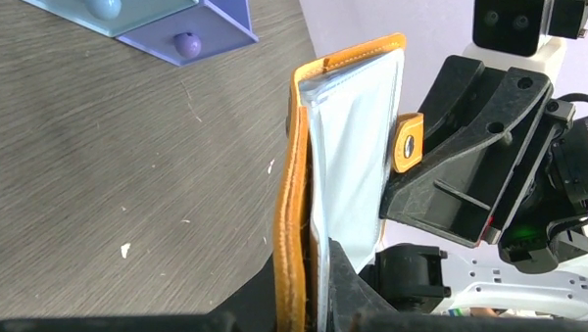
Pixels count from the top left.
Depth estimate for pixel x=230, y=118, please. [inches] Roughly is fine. Roughly 17 inches.
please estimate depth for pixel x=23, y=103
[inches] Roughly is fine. Close to 9 inches.
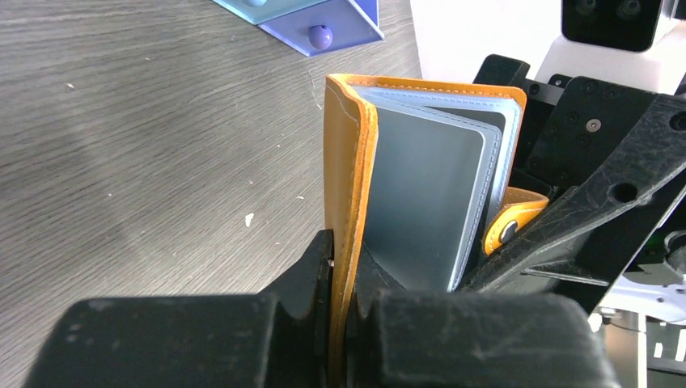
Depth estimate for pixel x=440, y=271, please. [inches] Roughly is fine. Roughly 5 inches.
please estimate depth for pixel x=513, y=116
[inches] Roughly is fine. Close to 5 inches.
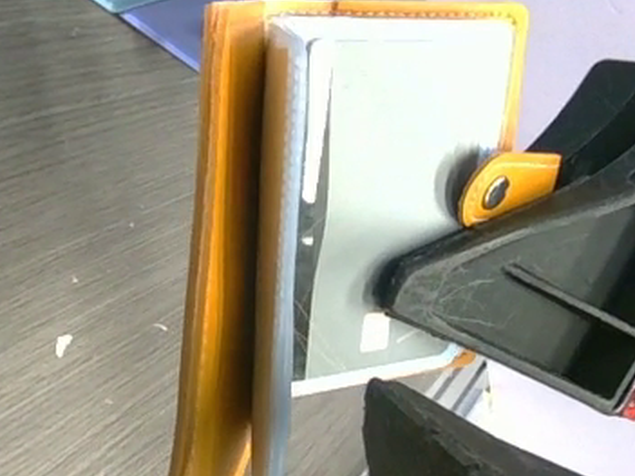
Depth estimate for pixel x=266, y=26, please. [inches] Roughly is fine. Roughly 6 inches.
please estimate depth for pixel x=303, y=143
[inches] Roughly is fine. Close to 7 inches.
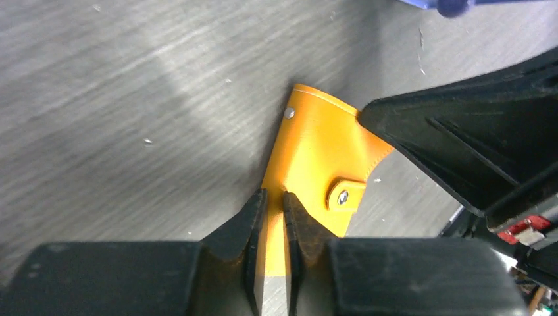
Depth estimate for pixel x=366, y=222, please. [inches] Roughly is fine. Roughly 10 inches.
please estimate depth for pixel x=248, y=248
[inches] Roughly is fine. Close to 3 inches.
